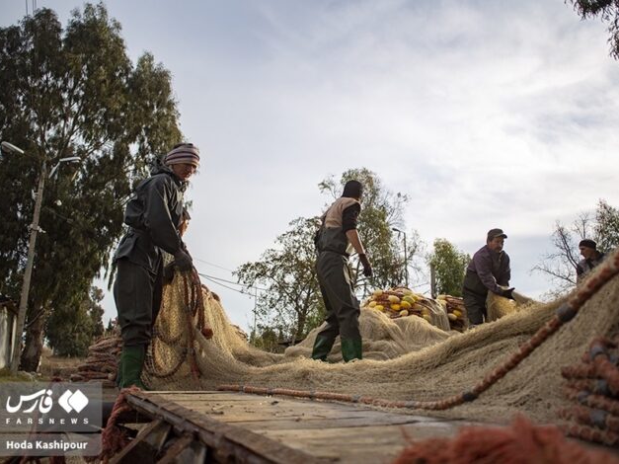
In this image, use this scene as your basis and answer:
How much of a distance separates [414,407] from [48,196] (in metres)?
27.1

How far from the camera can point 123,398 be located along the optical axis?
325cm

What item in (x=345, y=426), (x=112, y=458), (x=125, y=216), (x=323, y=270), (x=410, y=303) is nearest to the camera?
(x=345, y=426)

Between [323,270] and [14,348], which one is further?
[14,348]

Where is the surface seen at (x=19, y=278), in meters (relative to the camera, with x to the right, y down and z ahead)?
(-13.50, 2.19, 25.59)

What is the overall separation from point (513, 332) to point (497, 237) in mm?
4812

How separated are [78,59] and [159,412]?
28946 millimetres

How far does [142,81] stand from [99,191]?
259 inches

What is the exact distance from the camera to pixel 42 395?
14.4 ft

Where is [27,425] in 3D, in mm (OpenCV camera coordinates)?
(-2612, 1799, 5086)

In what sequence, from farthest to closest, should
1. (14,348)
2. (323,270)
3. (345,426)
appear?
(14,348) → (323,270) → (345,426)

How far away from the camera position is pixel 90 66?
28.1 meters

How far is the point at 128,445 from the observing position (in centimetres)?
266

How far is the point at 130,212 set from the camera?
189 inches

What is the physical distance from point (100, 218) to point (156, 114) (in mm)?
6759

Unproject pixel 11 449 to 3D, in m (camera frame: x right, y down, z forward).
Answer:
(-2.42, 1.77, 4.47)

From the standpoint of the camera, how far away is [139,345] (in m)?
4.49

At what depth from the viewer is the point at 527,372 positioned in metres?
2.08

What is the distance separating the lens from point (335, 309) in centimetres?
571

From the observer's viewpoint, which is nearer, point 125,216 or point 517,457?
point 517,457

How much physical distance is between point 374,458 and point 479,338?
6.55ft

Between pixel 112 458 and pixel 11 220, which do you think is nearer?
pixel 112 458

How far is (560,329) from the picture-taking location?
1964 mm
